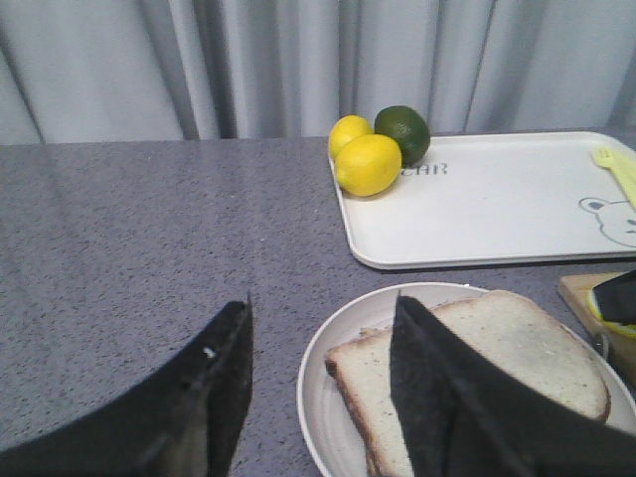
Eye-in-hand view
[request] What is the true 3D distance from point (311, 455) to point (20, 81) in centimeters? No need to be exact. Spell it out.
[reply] Sixty-two centimetres.
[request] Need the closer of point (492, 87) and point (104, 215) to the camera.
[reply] Point (104, 215).
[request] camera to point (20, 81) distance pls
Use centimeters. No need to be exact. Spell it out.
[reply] Sixty-five centimetres.
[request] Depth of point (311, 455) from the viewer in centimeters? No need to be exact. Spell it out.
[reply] Thirty centimetres.
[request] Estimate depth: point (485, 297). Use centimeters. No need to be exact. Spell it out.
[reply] Thirty-two centimetres.
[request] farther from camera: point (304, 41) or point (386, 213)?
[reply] Point (304, 41).
